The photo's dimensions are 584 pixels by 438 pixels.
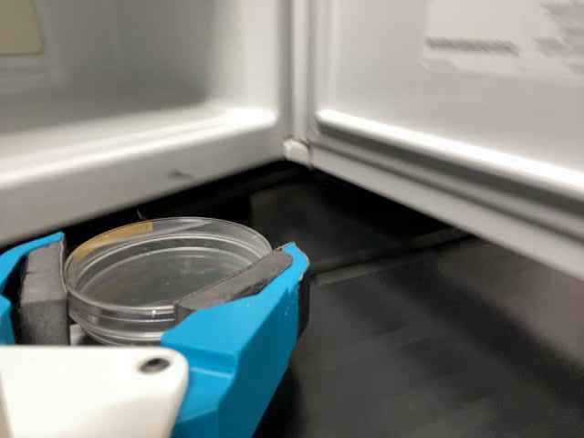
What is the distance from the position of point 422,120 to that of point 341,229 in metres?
0.107

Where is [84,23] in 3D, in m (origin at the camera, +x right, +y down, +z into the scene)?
(-0.225, -0.212, 0.454)

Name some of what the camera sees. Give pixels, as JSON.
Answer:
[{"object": "dish", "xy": [165, 268]}]

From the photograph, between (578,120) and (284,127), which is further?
(284,127)

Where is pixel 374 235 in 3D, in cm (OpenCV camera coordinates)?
(6.3, 1.5, 30.2)

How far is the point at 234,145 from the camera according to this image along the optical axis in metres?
0.319

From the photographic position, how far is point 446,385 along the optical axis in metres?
0.180

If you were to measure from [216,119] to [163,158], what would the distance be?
0.085 m

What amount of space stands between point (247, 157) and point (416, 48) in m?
0.155

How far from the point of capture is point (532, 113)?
0.606 feet

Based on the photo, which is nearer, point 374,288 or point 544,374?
point 544,374

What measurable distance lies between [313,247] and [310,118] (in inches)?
4.14

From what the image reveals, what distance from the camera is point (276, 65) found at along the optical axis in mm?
323

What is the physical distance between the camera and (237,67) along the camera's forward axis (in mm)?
353

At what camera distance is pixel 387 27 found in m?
0.241

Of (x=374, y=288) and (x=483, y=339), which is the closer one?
(x=483, y=339)

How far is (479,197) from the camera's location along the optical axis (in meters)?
0.217

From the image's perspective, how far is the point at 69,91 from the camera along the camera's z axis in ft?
1.456
